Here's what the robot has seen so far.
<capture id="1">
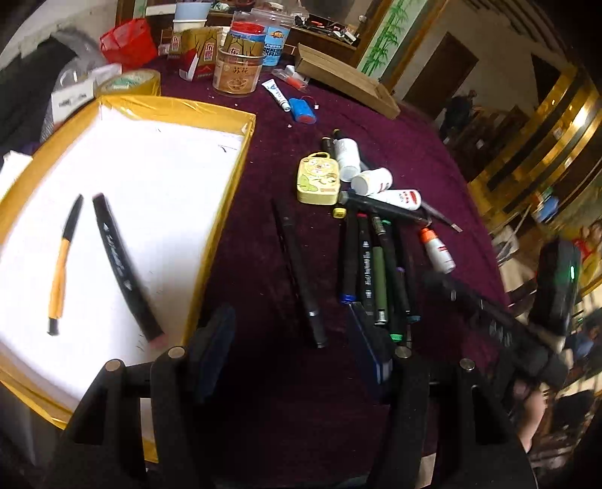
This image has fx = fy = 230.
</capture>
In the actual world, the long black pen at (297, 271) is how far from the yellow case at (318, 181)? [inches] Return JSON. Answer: {"answer_in": 4.2}
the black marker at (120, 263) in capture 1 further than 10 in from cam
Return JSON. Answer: {"answer": false}
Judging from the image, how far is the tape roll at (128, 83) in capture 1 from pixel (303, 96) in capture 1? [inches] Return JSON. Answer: {"answer_in": 13.5}
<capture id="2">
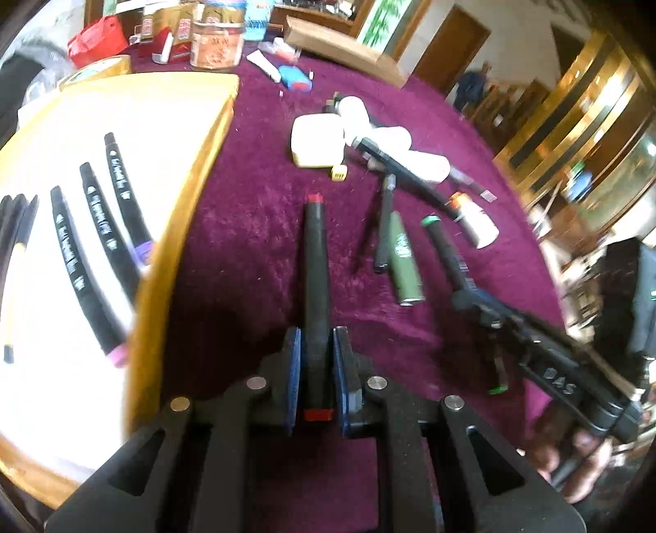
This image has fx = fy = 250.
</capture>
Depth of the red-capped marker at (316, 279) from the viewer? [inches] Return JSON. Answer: {"answer_in": 5.5}
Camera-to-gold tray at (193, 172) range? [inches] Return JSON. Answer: {"answer_in": 4.5}
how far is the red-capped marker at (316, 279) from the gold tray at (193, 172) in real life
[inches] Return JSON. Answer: {"answer_in": 3.5}
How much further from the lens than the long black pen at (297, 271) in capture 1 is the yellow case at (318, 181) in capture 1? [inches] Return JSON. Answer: {"answer_in": 1.8}
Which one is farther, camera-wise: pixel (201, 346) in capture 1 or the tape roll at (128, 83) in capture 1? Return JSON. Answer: {"answer": "tape roll at (128, 83) in capture 1"}
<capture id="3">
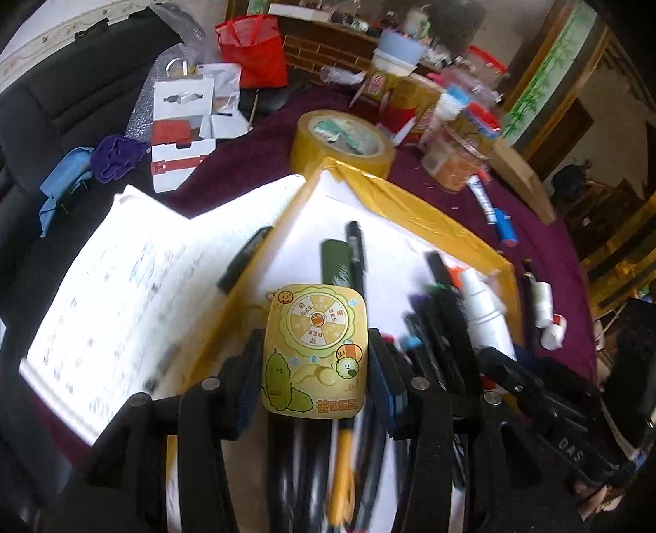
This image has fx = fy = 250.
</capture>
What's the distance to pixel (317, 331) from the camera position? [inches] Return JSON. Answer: {"answer_in": 4.3}
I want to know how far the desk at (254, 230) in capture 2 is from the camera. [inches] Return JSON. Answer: {"answer_in": 6.5}
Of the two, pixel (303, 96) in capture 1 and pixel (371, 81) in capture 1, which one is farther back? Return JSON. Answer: {"answer": "pixel (371, 81) in capture 1"}
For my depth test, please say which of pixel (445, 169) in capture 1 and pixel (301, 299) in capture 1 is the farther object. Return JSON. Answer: {"answer": "pixel (445, 169) in capture 1"}
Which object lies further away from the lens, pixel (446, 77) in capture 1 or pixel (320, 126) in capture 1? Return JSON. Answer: {"answer": "pixel (446, 77) in capture 1"}
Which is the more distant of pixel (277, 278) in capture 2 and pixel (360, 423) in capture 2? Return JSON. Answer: {"answer": "pixel (277, 278) in capture 2"}
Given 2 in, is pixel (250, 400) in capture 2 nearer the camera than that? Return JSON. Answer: {"answer": false}
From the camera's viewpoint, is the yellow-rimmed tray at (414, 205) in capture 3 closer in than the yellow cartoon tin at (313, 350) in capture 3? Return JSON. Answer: {"answer": false}
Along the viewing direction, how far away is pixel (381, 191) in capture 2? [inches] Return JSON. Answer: {"answer_in": 9.0}
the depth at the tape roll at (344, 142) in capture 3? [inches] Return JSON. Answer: {"answer_in": 9.6}
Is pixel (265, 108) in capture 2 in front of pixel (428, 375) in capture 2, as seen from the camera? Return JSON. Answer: {"answer": false}
